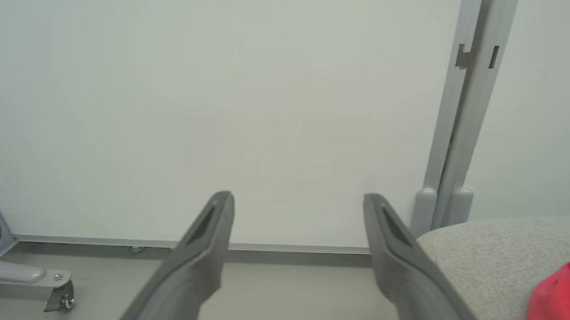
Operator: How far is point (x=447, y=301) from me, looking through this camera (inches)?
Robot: Roughly 2.7 inches.
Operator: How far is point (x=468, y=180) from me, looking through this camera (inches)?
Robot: Roughly 23.0 inches.
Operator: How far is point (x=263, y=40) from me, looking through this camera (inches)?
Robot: Roughly 19.8 inches.
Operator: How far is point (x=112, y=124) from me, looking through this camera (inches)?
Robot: Roughly 22.8 inches.
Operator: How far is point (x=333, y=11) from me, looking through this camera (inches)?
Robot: Roughly 18.9 inches.
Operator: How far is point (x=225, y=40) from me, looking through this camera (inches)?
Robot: Roughly 19.9 inches.
